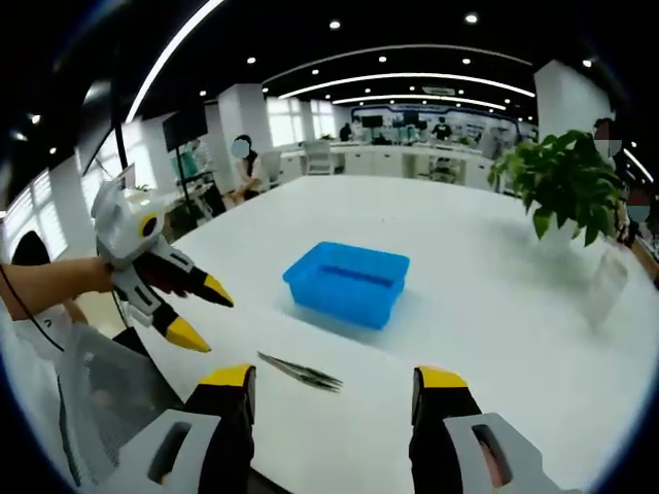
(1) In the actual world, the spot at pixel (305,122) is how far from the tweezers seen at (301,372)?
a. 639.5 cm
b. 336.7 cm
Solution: a.
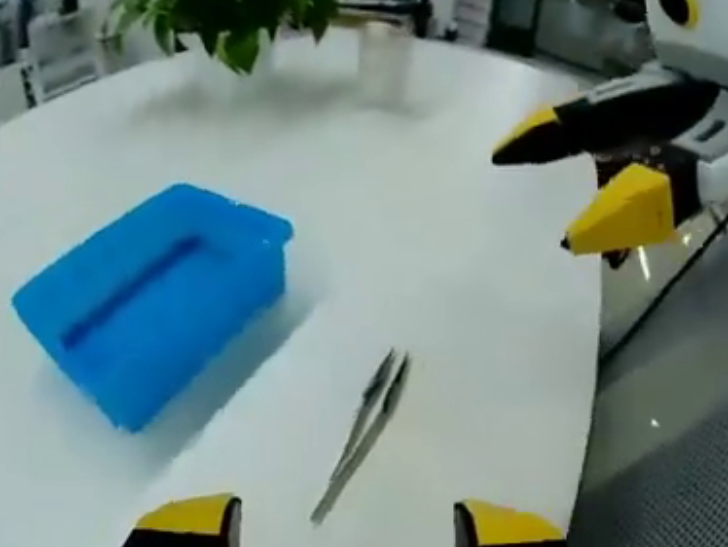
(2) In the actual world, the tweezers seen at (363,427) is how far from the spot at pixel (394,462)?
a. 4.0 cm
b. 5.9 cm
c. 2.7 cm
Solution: c.
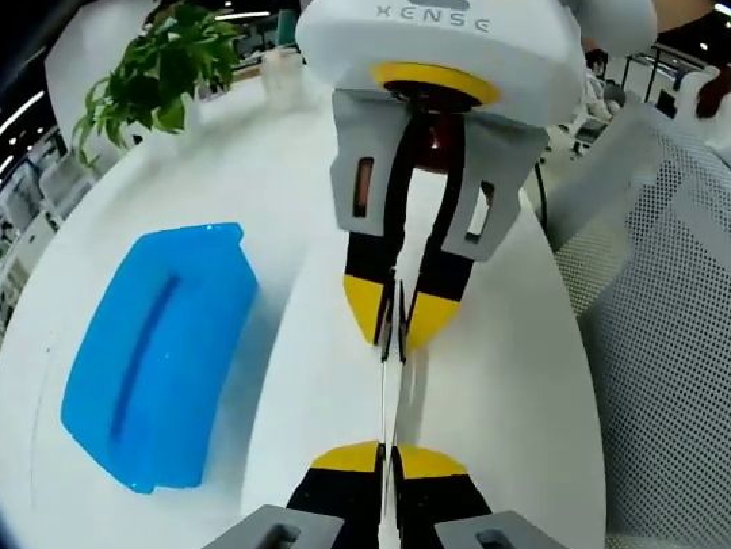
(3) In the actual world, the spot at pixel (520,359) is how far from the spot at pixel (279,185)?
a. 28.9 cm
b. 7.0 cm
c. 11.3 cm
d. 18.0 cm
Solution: a.
